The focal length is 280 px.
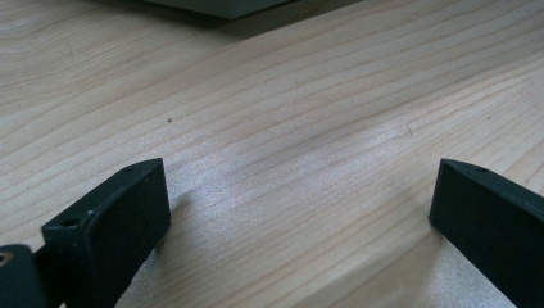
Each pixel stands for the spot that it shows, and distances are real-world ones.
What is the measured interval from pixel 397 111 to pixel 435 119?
0.058 feet

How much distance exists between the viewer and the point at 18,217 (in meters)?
0.09

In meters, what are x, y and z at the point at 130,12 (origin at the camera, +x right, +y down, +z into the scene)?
(-0.080, -0.080, 0.155)

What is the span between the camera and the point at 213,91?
0.13 metres

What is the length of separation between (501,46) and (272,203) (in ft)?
0.49

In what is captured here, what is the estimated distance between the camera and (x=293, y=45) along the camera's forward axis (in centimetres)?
14.4

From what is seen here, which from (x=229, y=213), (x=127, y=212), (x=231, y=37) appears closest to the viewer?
(x=127, y=212)

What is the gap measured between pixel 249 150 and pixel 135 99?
6.0cm

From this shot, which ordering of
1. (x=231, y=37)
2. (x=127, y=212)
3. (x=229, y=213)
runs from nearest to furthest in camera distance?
1. (x=127, y=212)
2. (x=229, y=213)
3. (x=231, y=37)

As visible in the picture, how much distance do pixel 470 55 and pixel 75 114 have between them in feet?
0.63

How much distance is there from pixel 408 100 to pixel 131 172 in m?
0.12

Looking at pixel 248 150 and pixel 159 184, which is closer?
pixel 159 184

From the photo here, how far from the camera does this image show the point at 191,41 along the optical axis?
14.6 cm

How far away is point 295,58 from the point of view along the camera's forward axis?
0.464ft

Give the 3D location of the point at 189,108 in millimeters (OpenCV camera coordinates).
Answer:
(-38, -21, 128)

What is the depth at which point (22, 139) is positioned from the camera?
0.350 feet

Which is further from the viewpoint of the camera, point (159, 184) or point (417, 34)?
point (417, 34)

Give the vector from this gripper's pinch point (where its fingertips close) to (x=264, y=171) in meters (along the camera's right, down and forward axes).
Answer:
(-0.013, 0.000, 0.003)

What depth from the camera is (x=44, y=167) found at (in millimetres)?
102

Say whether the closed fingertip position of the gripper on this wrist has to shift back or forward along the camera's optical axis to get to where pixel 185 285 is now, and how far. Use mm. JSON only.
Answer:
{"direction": "back", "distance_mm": 24}

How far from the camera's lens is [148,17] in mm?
154

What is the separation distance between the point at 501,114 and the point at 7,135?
0.21 m

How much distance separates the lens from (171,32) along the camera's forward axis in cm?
14.9

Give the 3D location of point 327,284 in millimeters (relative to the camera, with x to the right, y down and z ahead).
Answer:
(20, 47, 100)

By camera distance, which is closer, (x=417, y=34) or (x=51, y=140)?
(x=51, y=140)

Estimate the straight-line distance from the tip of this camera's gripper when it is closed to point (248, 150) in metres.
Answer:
0.02

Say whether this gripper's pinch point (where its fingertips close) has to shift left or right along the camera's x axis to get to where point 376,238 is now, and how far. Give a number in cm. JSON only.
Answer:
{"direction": "right", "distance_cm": 3.0}
